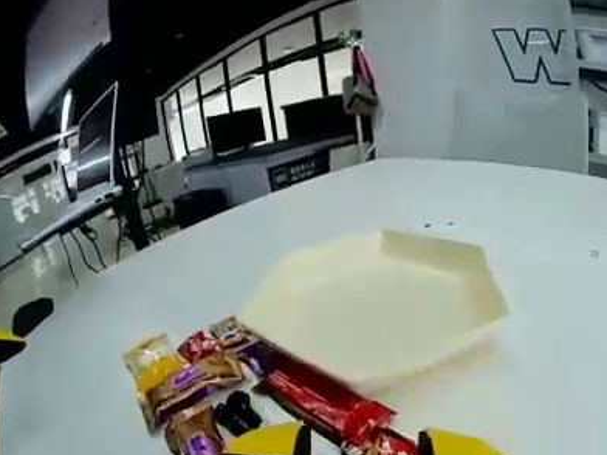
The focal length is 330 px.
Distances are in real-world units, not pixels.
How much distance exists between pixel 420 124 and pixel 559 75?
3.902 feet

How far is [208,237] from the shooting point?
58.7cm

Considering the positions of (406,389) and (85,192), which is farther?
(85,192)

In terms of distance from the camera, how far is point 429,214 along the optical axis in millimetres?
481

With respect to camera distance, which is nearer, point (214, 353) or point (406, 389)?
point (406, 389)

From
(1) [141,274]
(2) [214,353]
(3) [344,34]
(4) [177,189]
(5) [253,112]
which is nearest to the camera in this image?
(2) [214,353]

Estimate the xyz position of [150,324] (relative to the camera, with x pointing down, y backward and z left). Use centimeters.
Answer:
(9.9, -32.6, 17.4)

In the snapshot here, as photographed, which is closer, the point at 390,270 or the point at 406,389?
the point at 406,389

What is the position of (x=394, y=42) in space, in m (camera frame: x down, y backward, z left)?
(-1.531, -2.272, -0.646)

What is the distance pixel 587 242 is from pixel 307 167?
7.127 feet

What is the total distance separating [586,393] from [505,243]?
244mm

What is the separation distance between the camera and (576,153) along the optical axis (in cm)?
66.9

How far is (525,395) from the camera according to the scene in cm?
14.3

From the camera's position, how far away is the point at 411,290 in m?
0.279

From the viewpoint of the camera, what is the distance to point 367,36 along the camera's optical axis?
94.15 inches

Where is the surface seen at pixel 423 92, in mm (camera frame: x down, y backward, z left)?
(-1093, -2276, -877)

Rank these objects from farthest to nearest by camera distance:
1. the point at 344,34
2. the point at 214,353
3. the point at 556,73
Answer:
the point at 344,34 > the point at 556,73 > the point at 214,353

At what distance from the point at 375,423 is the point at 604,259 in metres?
0.337

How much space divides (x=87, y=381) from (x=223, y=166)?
93.04 inches

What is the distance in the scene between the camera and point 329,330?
248 mm

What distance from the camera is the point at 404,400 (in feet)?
0.558

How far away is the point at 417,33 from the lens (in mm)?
2135

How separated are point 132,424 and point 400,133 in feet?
8.635
